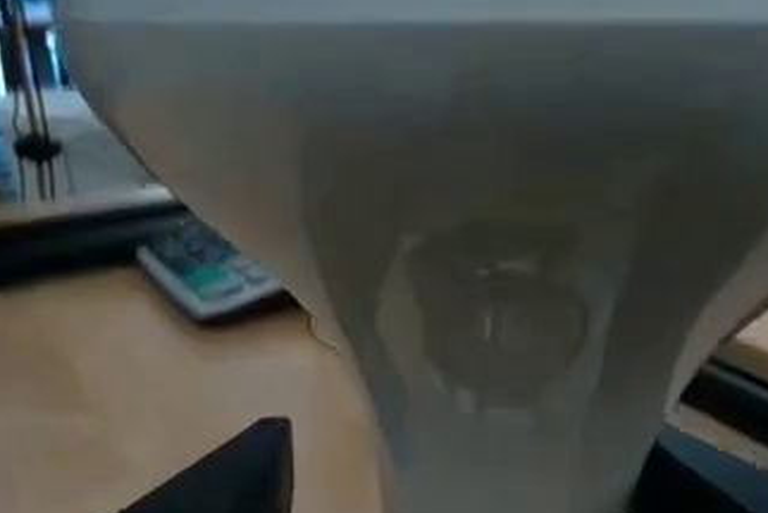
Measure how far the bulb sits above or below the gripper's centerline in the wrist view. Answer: up 2.0 in
